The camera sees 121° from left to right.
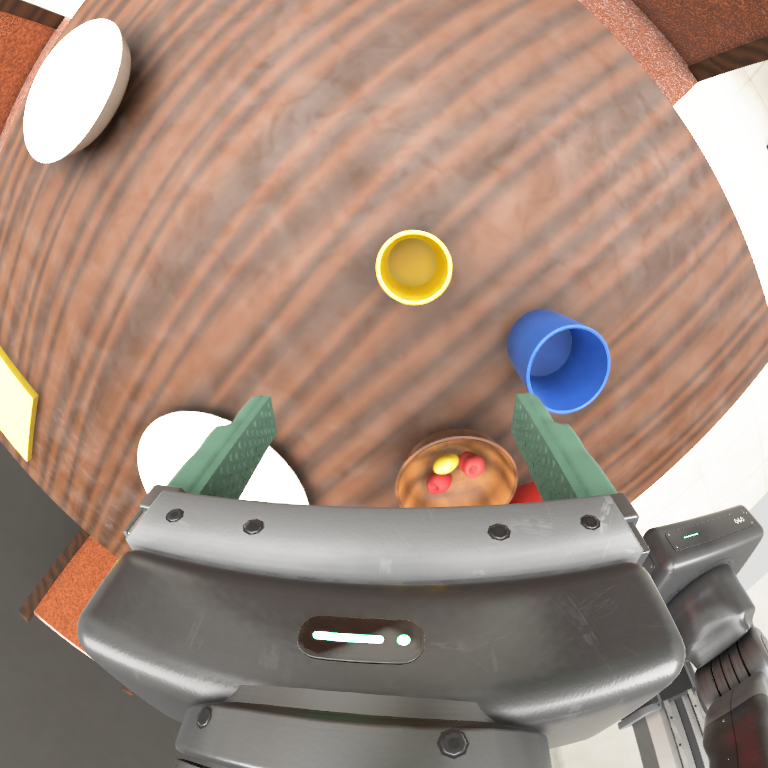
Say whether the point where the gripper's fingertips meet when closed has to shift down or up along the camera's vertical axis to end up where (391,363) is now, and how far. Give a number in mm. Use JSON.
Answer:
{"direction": "up", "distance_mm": 34}

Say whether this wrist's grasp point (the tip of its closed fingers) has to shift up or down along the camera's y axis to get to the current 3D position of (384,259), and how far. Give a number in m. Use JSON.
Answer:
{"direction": "up", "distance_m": 0.116}

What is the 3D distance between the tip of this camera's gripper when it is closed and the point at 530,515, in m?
0.10

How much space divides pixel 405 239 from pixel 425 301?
73 millimetres

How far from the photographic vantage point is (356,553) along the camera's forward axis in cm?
6.3

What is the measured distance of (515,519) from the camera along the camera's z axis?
69mm

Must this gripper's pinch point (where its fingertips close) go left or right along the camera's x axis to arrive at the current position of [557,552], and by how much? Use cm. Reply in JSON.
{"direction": "right", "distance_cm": 2.9}

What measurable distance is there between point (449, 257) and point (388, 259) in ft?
0.24

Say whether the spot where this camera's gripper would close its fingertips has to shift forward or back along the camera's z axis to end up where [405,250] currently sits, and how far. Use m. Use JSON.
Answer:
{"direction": "forward", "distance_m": 0.146}

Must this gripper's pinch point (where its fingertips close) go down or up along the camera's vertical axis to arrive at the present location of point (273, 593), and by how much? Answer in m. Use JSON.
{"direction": "down", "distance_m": 0.022}

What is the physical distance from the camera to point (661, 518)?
1.41 metres

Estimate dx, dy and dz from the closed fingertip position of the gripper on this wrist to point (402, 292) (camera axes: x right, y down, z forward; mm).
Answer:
(12, -89, 131)

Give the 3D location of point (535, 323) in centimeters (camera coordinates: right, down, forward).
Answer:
(13.3, -5.3, 29.7)

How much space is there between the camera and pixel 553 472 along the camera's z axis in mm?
109

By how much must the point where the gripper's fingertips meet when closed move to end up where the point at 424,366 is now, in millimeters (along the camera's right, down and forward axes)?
(37, -31, 200)

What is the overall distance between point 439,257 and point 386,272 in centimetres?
4.7

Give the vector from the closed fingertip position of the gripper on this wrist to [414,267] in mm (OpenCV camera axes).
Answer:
(24, -119, 152)

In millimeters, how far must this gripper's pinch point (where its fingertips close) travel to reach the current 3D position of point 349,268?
207

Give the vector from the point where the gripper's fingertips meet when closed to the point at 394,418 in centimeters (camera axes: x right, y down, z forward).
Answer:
(0.8, 2.3, 22.5)

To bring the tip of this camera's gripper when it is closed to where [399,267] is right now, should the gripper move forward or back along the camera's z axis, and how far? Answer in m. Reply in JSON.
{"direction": "forward", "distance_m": 0.153}
